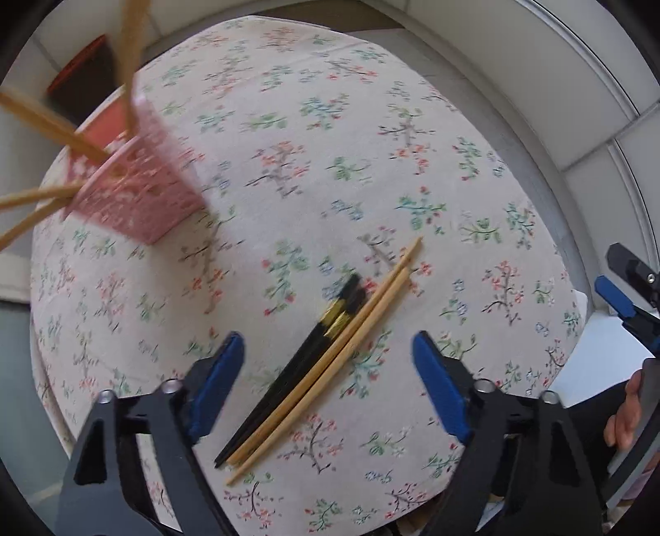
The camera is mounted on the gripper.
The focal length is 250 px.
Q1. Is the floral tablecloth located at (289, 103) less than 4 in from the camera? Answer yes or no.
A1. No

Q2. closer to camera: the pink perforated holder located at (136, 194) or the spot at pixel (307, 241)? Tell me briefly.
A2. The pink perforated holder located at (136, 194), I think.

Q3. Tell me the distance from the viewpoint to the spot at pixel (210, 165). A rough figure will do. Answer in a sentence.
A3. It's 8 in away.

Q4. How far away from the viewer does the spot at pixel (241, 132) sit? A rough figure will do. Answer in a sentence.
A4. The camera is 8 in from the spot at pixel (241, 132).

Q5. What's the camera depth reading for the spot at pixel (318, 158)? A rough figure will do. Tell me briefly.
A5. Maybe 8 in.

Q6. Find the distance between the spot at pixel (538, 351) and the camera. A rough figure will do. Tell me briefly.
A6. Maybe 7 in.

